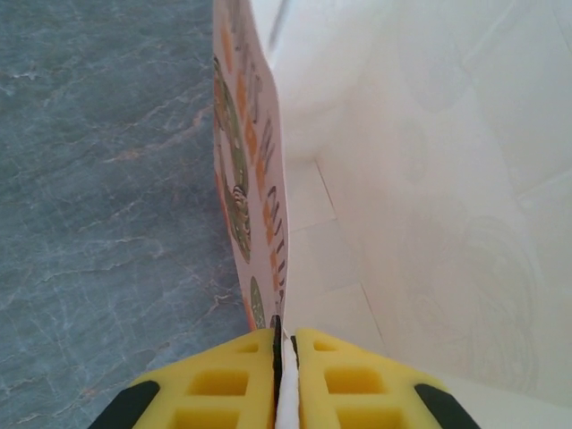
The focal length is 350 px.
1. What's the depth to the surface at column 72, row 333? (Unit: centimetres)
29 centimeters
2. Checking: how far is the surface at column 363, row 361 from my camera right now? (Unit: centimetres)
7 centimeters
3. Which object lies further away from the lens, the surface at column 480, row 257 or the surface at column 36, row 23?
the surface at column 36, row 23
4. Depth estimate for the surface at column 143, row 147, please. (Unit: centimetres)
34 centimeters
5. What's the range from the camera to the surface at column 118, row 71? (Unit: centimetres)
36 centimeters
